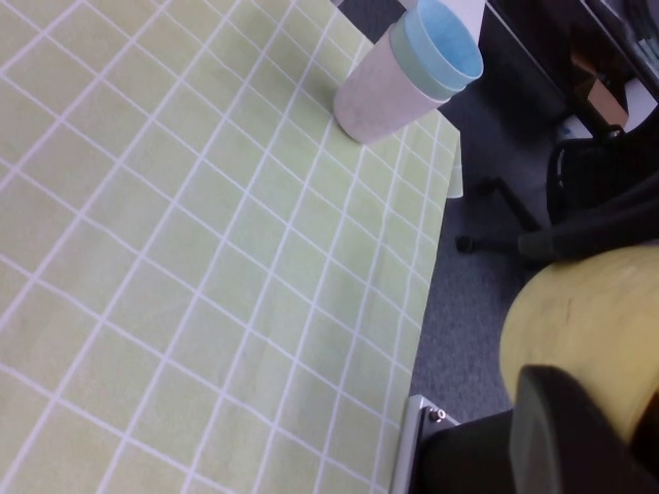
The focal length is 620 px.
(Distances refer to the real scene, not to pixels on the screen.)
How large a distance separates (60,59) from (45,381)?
7.38 inches

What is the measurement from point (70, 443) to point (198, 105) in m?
0.233

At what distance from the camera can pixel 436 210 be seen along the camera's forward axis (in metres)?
0.553

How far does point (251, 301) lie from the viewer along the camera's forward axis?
0.367 meters

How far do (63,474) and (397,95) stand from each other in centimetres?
33.4

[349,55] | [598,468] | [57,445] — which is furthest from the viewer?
[349,55]

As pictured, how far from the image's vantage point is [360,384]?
390 mm

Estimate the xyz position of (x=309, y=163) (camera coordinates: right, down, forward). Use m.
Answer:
(-0.017, -0.067, 0.465)

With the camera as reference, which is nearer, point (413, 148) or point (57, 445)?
point (57, 445)

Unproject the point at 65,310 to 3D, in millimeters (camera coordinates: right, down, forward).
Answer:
(-122, 26, 290)

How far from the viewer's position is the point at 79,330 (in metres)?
0.290

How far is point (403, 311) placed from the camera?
17.82 inches

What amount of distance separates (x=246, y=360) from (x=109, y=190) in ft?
0.385

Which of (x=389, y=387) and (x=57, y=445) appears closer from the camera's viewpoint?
(x=57, y=445)

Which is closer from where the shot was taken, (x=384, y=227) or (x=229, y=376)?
(x=229, y=376)

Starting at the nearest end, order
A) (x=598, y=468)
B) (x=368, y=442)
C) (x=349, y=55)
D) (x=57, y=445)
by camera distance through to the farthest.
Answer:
(x=598, y=468), (x=57, y=445), (x=368, y=442), (x=349, y=55)

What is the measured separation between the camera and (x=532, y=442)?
10.7cm

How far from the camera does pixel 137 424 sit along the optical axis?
0.290 m

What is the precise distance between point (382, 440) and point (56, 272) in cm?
20.7

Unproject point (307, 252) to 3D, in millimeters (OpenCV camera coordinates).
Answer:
(-16, 0, 418)

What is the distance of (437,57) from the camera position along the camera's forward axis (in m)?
0.430

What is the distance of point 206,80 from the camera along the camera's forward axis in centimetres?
43.2

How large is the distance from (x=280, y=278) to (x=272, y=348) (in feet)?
0.164
